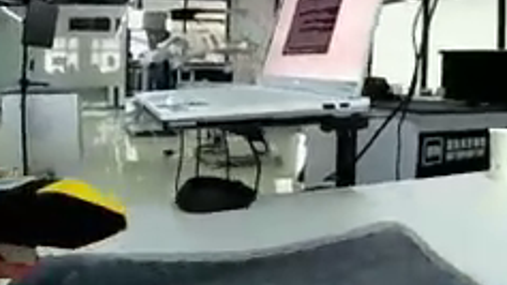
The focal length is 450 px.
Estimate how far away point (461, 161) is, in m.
2.340
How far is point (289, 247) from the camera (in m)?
0.371
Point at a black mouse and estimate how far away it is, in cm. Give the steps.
Pixel: (202, 193)
Edge pixels: (178, 195), (255, 195)
Apparent size = 255 - 178 = 77 px
True size: about 9.5 cm
Depth = focal length * true size / apparent size = 450 * 9.5 / 77 = 55.5 cm
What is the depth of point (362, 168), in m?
2.498
